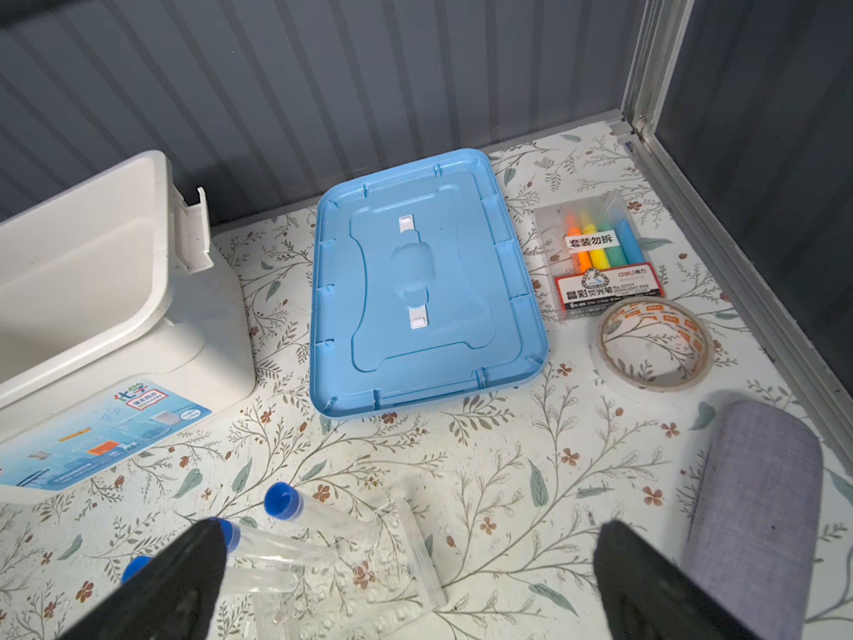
### Going by the picture, should the grey cloth case seen at [752, 523] be shifted right or left to make it less off-centre?
1) left
2) right
1

### After spinning the image half a turn, is the tape roll seen at [652, 346] on the left-hand side?
1) no
2) yes
2

